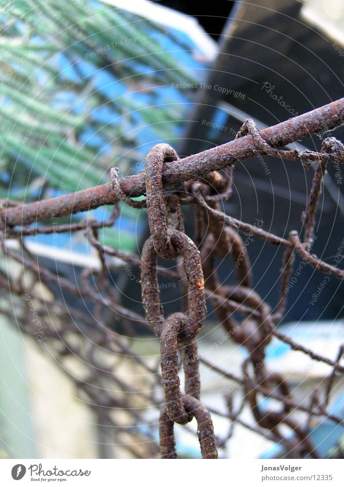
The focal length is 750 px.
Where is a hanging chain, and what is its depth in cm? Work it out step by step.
Position in the image: (175, 323)
Endpoints: (157, 146), (203, 456)
Span in the image = √((203 − 157)² + (456 − 146)²) = 313 px
Physical span ≈ 10.5 cm
Depth = focal length × physical span / span in the image = 750 × 10.5 / 313 = 25.2 cm
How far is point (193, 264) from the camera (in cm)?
24.8
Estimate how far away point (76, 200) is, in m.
0.283
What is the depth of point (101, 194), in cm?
27.6
